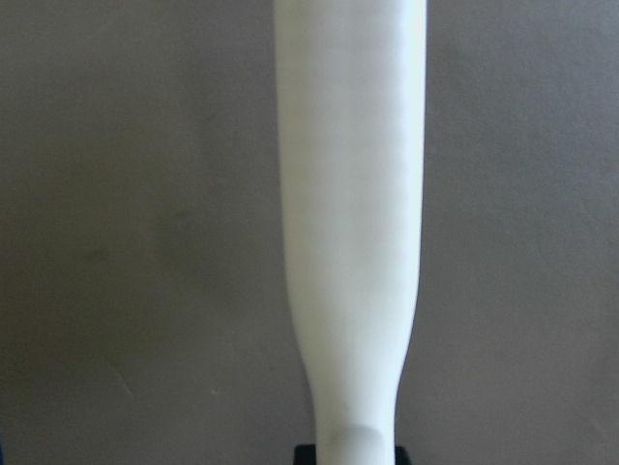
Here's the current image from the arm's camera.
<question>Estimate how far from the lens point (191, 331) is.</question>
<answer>About 22.5 cm from the camera.</answer>
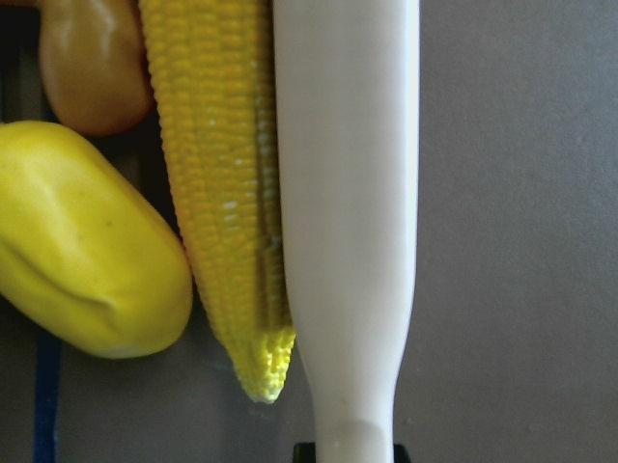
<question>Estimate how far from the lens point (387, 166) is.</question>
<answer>About 10.6 cm from the camera.</answer>
